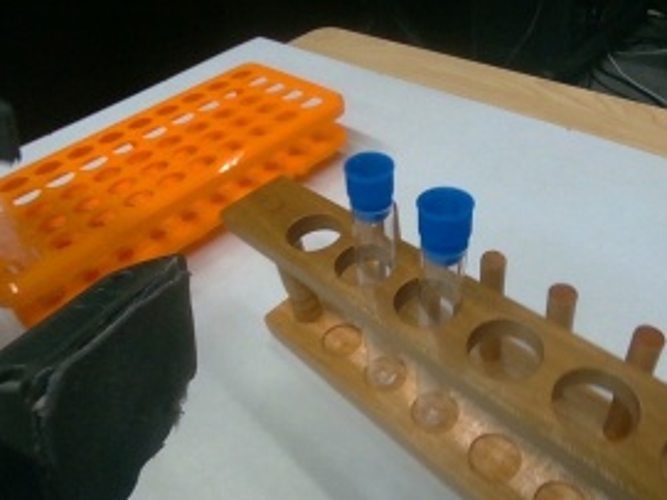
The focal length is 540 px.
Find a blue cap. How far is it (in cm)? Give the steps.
Pixel: (444, 203)
Edge pixels: (445, 188), (445, 264)
Size in the image = 264 - 188 = 76 px
Real size ≈ 2.2 cm
Distance = focal length * real size / size in the image = 540 * 2.2 / 76 = 15.6 cm
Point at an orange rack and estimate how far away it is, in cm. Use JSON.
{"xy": [119, 200], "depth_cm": 31.5}
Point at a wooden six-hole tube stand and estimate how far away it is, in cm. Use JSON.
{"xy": [589, 456], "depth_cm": 13.3}
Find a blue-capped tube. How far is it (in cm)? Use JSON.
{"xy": [367, 166], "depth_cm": 17.0}
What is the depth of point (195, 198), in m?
0.323
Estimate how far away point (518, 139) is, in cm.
39.6
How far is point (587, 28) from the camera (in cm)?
169.1
